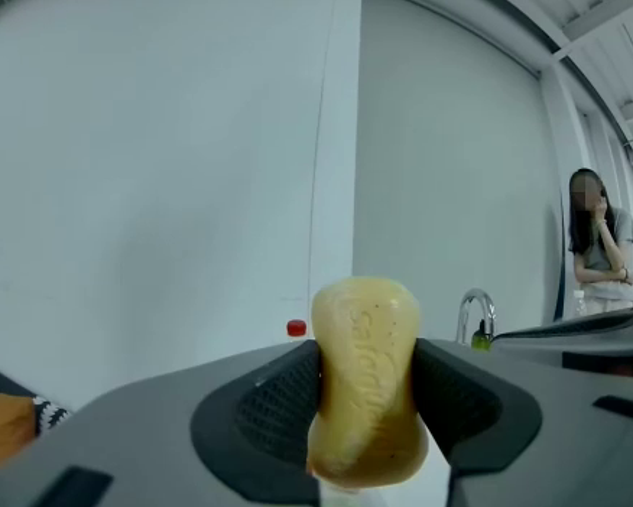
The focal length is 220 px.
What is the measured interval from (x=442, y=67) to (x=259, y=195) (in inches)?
43.56

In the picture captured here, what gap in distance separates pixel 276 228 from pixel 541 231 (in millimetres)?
1500

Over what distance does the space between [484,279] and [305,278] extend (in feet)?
2.687

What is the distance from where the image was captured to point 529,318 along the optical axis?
2.937 ft

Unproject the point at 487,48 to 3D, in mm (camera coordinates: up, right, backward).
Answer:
(1419, 1085, -819)

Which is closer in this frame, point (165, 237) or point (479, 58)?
point (165, 237)

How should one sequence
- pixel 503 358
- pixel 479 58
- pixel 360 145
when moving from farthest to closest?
pixel 479 58 → pixel 360 145 → pixel 503 358

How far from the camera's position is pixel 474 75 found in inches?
30.75

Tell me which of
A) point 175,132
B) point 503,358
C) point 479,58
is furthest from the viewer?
point 479,58

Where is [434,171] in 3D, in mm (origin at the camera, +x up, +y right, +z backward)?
(321, 446, -724)

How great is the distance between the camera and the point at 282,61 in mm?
476

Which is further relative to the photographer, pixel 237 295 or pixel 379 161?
pixel 379 161

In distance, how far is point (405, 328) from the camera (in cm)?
8.5

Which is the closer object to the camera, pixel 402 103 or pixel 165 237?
pixel 165 237

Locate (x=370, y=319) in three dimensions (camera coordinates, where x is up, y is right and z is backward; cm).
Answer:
(-2.7, 2.1, -8.3)

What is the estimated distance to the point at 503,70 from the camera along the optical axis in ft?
2.761

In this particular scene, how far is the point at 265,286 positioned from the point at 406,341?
1.394ft

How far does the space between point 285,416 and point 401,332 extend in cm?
5.7

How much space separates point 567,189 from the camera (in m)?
0.919

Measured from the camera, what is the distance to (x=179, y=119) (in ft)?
1.484

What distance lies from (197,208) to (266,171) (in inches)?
6.78

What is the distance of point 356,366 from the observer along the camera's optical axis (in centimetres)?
8.0

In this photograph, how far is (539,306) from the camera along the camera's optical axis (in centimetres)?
92.4
